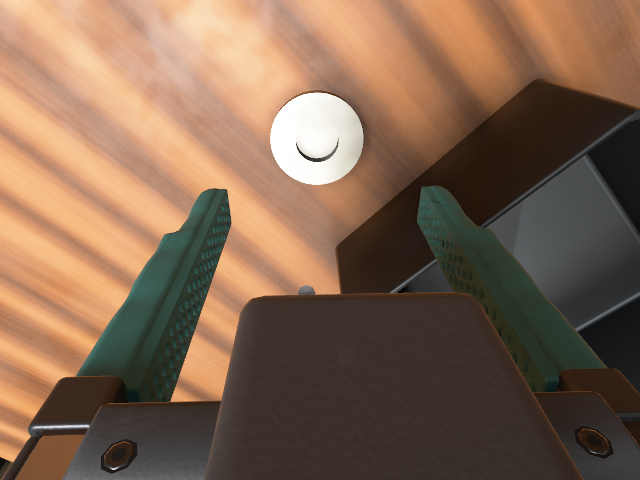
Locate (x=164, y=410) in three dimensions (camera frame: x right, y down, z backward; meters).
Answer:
(-0.024, 0.026, -0.061)

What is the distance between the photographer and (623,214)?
0.289 m

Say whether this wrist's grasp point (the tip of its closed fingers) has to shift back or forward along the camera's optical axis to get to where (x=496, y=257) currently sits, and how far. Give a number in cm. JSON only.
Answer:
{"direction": "back", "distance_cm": 5.2}

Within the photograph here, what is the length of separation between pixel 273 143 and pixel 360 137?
5.6 centimetres

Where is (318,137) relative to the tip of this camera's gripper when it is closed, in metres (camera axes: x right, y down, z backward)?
(-0.003, -0.053, -0.092)

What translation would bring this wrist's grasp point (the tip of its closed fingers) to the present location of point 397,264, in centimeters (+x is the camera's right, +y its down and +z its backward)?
(4.2, 2.9, -5.7)

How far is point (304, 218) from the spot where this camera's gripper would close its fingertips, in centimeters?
12.4

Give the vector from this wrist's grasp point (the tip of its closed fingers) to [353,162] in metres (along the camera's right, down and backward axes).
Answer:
(0.020, -0.037, -0.093)

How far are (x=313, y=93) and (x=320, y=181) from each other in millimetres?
57

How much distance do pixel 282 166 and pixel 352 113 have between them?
0.057 meters

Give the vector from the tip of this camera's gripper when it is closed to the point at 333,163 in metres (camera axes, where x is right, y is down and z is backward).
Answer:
(0.007, -0.036, -0.093)

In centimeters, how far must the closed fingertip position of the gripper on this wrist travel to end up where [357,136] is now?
10.1

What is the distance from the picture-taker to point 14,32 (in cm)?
22.4

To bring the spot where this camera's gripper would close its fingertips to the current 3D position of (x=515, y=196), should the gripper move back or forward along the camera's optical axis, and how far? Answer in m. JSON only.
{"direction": "forward", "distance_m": 0.021}

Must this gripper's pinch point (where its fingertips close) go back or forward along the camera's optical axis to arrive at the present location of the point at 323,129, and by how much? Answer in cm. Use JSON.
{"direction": "forward", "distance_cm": 8.9}

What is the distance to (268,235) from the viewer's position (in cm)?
29.7

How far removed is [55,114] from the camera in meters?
0.248

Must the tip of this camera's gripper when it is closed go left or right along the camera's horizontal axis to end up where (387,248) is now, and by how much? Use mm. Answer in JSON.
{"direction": "right", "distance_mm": 40}

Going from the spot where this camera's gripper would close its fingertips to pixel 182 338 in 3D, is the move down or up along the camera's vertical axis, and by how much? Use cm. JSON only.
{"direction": "down", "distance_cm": 4.0}

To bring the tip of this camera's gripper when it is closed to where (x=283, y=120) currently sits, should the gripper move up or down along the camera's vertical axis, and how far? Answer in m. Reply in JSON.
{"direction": "up", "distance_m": 0.060}
